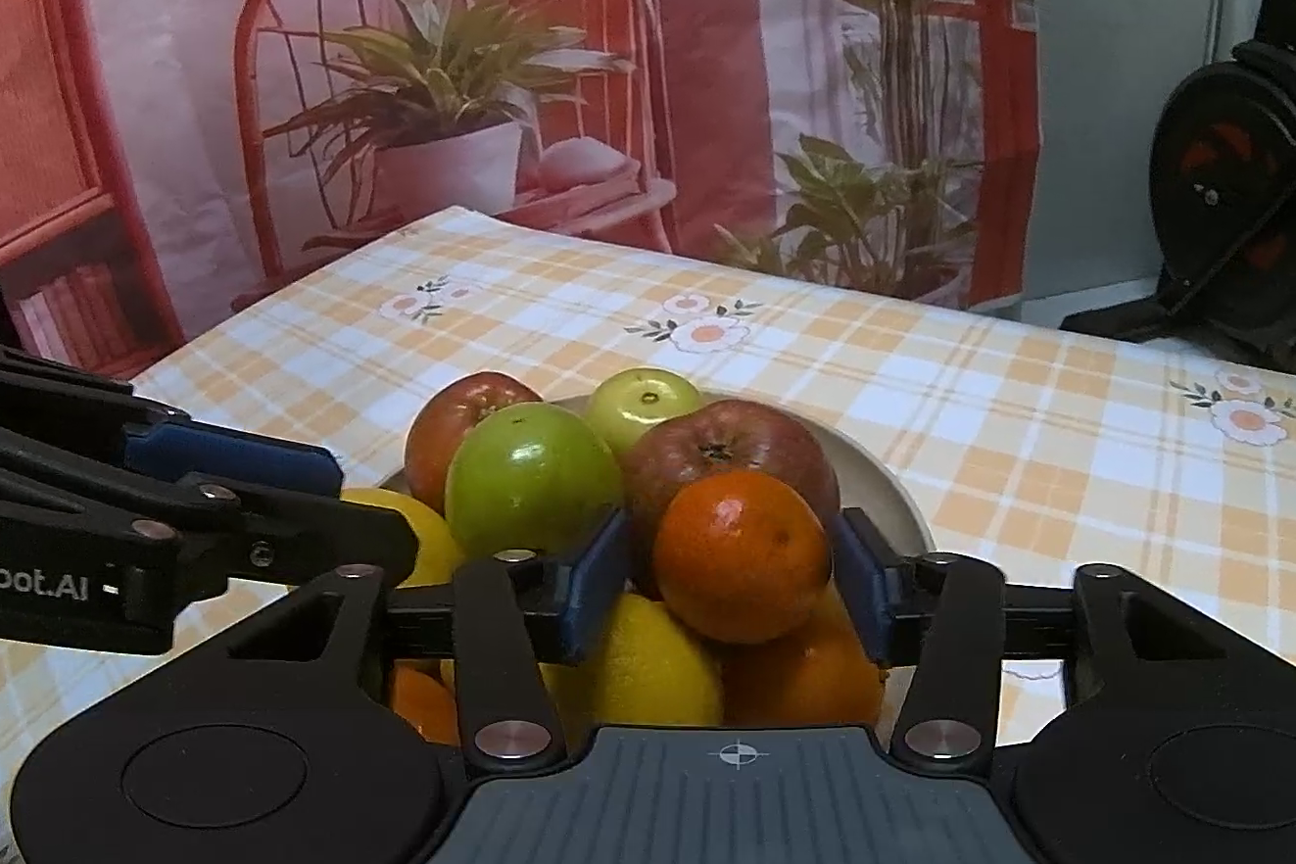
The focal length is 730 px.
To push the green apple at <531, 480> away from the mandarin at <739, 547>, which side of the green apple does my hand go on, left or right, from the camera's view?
right
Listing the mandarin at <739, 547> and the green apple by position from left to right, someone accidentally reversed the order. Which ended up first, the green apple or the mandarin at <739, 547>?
the mandarin
